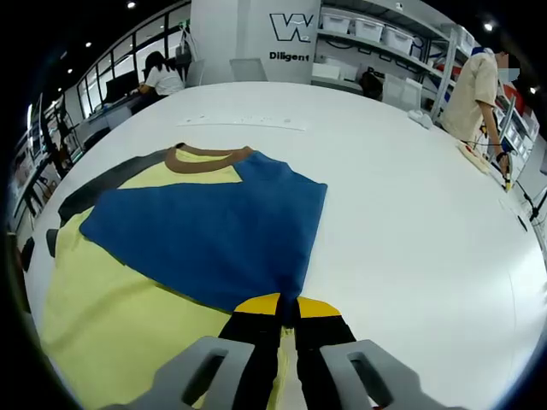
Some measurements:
the brown collar located at (207, 155) depth value: 8.9 in
the surface at (298, 110) camera range: 15.1 in
the brown collar located at (207, 155) / the surface at (158, 131) distance: 9.3 in
the surface at (280, 254) camera distance: 5.3 in
the surface at (158, 131) minus the surface at (135, 254) depth: 7.6 in
